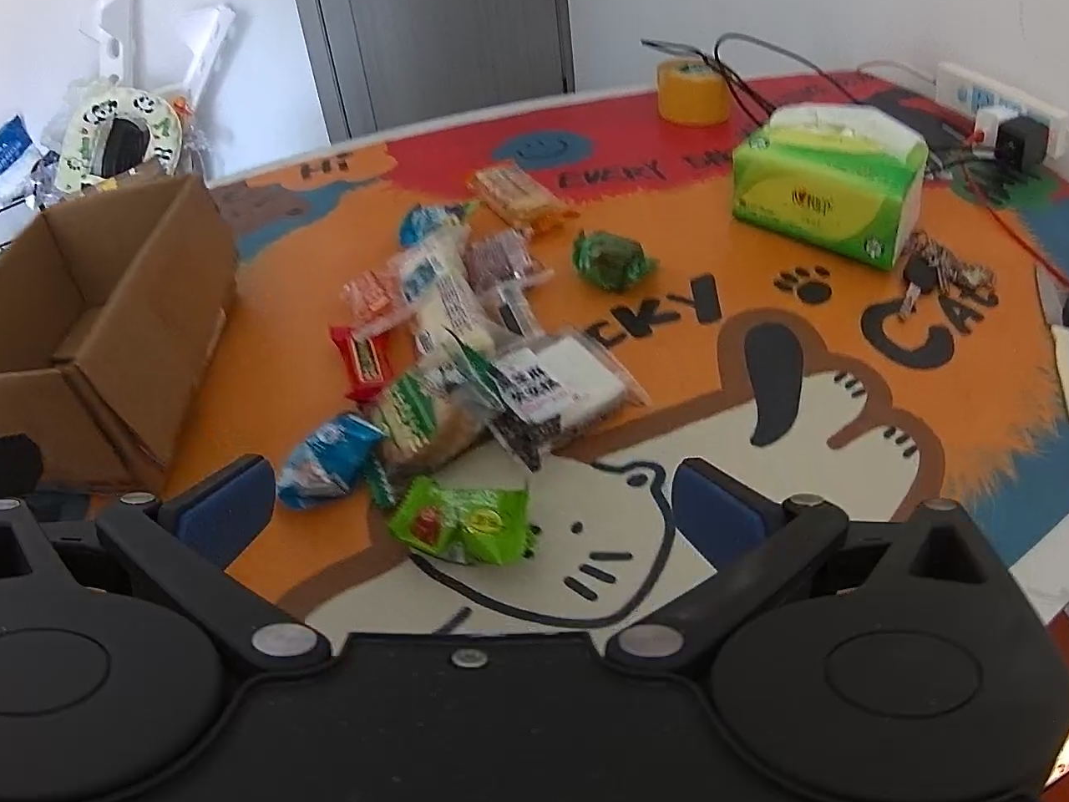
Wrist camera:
> Which way must the empty brown cardboard box at 93,337 move to reach the green packet, left or right?
right
> hey, in this photo is the empty brown cardboard box at 93,337 on the left or right side of the red bar?
left
> For the red bar to end up at the yellow tape roll, does it shift right or left?
right
